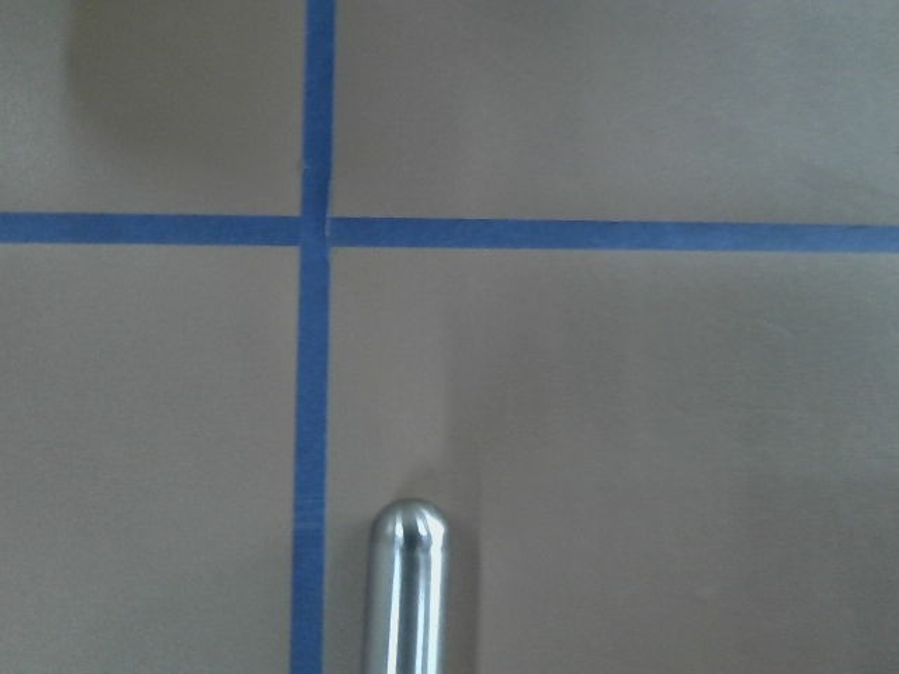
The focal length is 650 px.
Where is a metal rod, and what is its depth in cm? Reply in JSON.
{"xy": [408, 546], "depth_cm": 20.2}
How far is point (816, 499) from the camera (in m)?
0.22
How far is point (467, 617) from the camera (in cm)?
20.0
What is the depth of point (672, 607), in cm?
20.9
